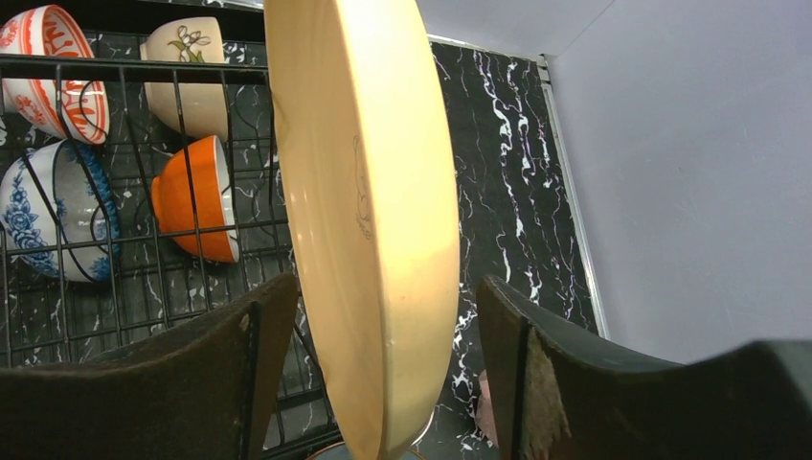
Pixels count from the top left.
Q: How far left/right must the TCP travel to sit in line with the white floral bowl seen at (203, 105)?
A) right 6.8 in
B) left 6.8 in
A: B)
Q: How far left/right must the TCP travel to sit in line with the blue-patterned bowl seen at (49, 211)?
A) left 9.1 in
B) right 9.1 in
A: A)
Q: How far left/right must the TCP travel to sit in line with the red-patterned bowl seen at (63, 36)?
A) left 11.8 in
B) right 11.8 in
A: A)
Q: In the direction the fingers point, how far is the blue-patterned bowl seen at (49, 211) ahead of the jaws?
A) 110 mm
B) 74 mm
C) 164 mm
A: A)
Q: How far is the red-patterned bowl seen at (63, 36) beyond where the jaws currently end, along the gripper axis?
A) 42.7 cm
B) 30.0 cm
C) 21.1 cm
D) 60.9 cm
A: B)
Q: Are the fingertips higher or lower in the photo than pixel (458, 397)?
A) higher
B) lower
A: A)
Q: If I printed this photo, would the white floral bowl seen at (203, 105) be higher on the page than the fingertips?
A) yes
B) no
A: A)
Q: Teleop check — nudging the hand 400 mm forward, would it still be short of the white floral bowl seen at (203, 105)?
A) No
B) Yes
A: A)
